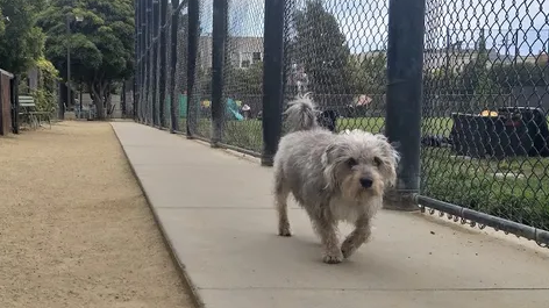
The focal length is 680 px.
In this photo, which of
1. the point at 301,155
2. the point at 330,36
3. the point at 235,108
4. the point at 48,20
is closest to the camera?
the point at 301,155

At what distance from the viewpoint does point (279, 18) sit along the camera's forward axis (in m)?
7.65

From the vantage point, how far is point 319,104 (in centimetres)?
646

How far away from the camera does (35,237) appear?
415cm

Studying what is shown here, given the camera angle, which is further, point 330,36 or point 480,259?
point 330,36

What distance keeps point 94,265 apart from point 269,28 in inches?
186

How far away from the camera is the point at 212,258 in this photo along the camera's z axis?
3420mm

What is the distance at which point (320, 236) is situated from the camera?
355cm

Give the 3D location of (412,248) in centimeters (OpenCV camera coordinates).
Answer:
(74, 51, 378)

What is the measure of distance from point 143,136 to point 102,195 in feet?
31.0

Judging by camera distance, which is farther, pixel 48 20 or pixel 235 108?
pixel 48 20

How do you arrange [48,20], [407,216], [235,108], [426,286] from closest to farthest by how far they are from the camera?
[426,286] < [407,216] < [235,108] < [48,20]

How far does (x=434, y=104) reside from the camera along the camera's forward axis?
4666mm

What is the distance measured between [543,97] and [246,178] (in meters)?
3.64

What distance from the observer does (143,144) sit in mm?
12218

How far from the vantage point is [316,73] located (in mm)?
6616

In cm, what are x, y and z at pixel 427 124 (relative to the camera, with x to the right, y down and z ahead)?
(103, -20, 477)

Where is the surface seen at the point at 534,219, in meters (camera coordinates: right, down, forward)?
(1.44, 0.36, 3.98)

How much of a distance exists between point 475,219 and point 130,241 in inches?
80.2

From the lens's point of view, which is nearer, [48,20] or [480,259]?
[480,259]

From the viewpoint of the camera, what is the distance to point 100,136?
18013mm

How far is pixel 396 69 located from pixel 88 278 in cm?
250

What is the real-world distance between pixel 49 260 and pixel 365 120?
9.41 ft
